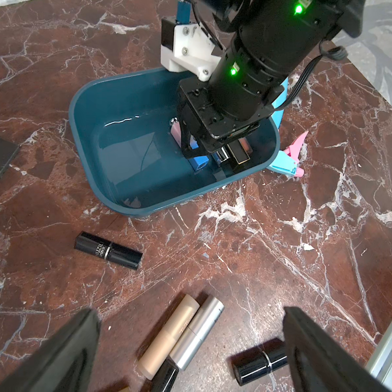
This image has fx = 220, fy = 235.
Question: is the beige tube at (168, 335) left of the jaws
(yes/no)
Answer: yes

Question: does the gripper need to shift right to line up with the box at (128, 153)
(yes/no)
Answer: no

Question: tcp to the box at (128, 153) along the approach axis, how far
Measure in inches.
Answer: 9.2 in

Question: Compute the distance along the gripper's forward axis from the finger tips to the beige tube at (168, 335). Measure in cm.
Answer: 8.4 cm

